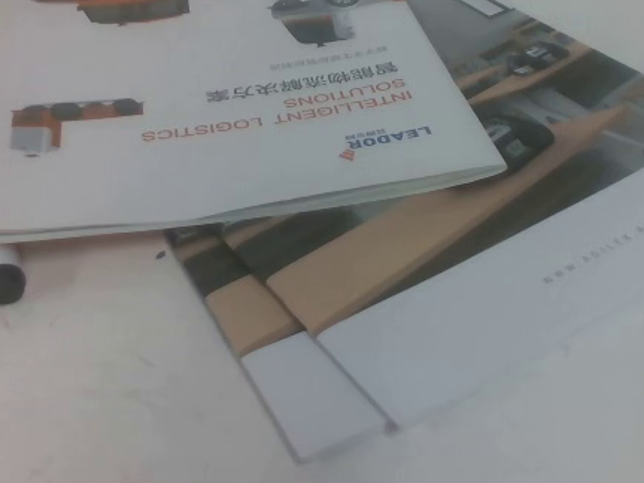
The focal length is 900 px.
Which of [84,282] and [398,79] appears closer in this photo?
[84,282]

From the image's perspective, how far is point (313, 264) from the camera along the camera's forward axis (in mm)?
338

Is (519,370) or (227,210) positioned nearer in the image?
(519,370)

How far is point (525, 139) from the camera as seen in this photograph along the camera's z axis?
39.1 cm

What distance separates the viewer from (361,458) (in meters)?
0.271

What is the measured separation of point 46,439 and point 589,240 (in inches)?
8.00

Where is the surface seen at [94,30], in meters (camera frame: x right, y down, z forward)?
(-0.122, -0.114, 0.495)

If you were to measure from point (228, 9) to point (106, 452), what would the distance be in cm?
29.8

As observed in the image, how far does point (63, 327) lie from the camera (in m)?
0.325

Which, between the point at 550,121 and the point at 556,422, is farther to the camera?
the point at 550,121

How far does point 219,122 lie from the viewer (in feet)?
1.357

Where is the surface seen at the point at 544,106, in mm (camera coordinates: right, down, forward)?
(103, -62, 411)

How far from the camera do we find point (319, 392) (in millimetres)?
291

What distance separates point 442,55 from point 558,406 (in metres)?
0.226

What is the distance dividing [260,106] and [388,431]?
197 mm

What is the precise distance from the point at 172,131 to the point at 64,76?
0.082 meters

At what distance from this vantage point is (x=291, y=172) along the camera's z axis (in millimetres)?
380

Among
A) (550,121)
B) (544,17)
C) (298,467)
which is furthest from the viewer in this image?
(544,17)

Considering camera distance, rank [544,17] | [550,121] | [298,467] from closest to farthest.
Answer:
[298,467], [550,121], [544,17]

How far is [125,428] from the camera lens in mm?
287

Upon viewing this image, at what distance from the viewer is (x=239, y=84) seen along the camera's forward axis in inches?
17.38

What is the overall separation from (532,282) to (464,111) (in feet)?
0.378

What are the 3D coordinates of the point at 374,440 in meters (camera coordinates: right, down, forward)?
(0.016, 0.061, 0.275)
